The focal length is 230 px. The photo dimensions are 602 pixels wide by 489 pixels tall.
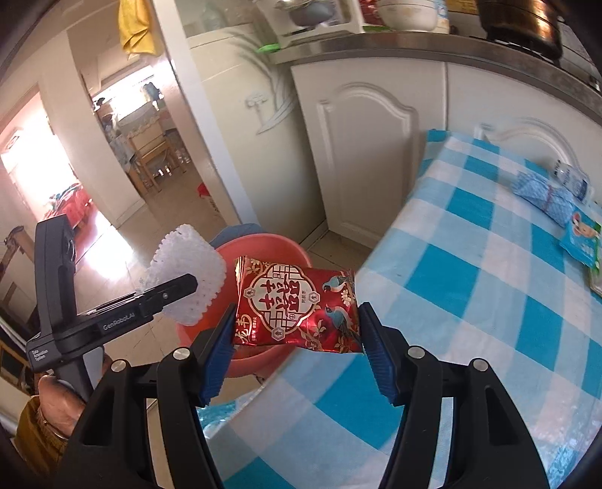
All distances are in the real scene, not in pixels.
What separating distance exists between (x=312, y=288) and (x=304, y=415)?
0.091m

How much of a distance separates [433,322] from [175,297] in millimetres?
211

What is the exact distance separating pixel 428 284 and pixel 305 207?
774mm

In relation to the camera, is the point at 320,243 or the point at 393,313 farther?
the point at 320,243

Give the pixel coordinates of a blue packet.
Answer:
(581, 237)

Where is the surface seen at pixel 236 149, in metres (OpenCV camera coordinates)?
(-0.189, -0.284, 0.599)

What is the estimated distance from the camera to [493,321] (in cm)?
13.0

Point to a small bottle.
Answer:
(570, 179)

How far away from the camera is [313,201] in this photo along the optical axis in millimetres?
934

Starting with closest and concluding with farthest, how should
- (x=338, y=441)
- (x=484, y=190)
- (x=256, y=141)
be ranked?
(x=338, y=441), (x=484, y=190), (x=256, y=141)

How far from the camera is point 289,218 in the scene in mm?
878

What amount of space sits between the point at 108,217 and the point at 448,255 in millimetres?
2771

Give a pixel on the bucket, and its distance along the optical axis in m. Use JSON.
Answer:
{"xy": [263, 245], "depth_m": 0.385}

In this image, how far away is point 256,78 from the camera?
526 mm

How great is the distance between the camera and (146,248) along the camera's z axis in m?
1.415

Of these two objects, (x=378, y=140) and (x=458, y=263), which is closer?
(x=458, y=263)

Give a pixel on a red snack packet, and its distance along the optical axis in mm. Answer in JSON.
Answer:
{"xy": [297, 305], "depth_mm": 110}

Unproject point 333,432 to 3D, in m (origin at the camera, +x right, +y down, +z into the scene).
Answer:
(0.020, 0.118, 0.114)

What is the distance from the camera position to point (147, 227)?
1.631 metres

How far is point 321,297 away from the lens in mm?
115

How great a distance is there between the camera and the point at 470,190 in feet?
0.743

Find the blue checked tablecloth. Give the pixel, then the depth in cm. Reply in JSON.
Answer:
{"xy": [470, 286], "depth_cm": 15.5}
